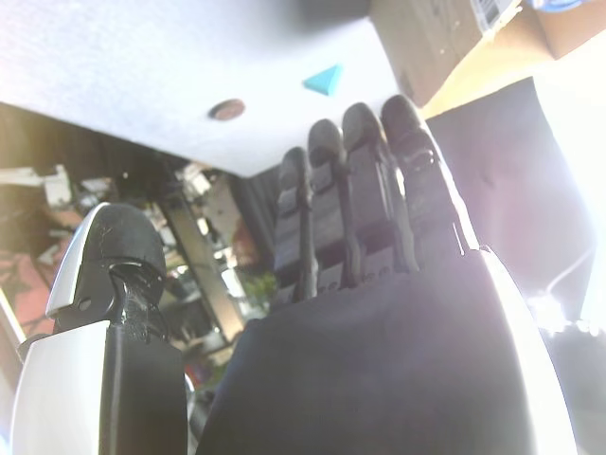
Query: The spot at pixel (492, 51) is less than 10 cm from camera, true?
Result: No
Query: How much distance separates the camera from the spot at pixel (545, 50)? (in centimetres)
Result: Close to 32.1 cm.
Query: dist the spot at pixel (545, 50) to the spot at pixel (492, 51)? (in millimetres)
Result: I get 60 mm.
